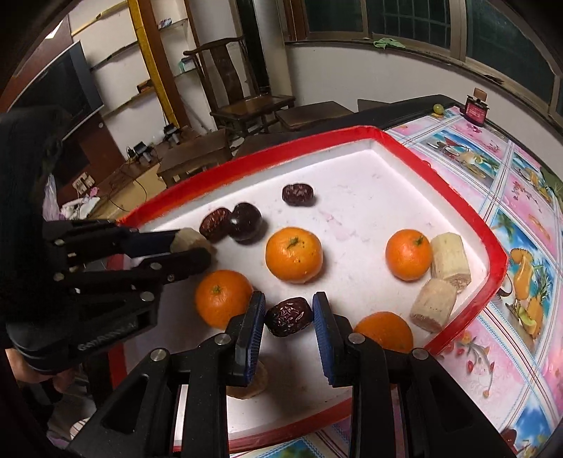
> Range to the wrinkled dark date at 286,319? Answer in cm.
~11.4 cm
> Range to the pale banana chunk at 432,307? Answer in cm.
~10.2 cm
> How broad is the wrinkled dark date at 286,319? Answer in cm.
~2.7 cm
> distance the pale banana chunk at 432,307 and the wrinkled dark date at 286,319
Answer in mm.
~87 mm
